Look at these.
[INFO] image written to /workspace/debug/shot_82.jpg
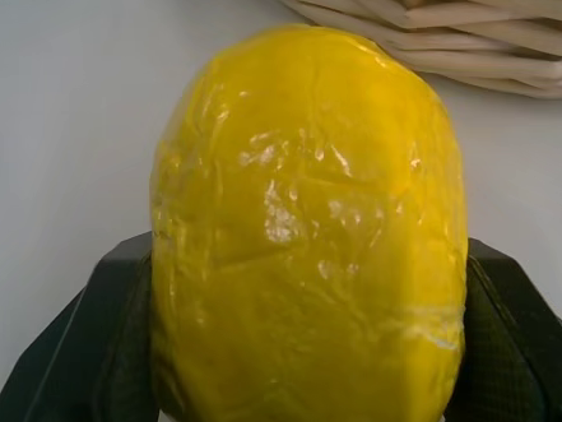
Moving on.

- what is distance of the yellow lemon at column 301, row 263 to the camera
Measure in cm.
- 6.1cm
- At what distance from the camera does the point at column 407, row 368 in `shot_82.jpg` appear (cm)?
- 6.2cm
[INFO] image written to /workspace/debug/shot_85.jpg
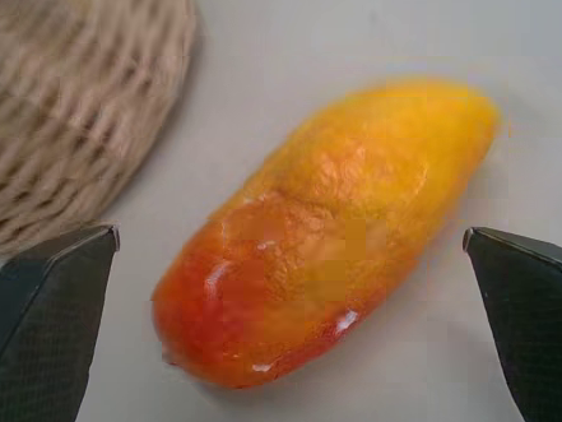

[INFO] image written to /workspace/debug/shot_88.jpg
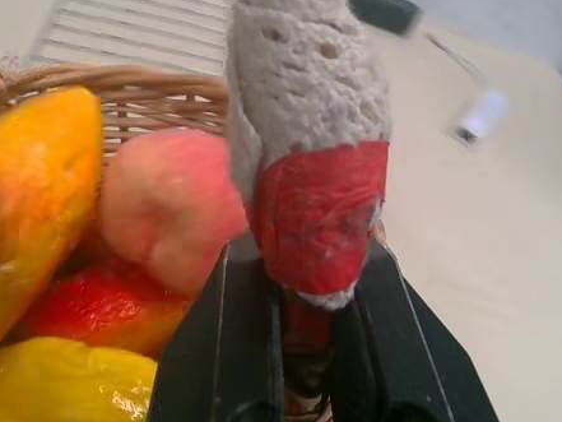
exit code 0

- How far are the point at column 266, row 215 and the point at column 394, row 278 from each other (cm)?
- 2.2cm
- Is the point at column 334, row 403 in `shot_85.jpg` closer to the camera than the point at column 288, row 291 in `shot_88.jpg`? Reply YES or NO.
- NO
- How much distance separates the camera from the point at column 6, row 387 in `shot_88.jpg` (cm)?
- 14.1cm
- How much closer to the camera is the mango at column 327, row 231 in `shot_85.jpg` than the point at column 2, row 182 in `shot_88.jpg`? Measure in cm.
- 2.3cm
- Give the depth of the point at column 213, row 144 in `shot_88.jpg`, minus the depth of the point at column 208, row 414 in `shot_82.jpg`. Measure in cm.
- 12.4cm
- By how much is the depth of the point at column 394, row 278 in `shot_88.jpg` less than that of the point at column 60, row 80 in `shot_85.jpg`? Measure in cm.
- 11.2cm
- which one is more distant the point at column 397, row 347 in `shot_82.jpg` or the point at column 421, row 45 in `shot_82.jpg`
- the point at column 421, row 45 in `shot_82.jpg`
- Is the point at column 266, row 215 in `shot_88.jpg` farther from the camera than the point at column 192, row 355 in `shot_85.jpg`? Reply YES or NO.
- NO
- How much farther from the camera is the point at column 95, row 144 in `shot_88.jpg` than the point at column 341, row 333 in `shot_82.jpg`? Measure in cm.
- 12.5cm
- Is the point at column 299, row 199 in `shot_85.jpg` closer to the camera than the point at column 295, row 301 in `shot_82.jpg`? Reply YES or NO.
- NO
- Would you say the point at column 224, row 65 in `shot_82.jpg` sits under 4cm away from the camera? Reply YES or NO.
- NO
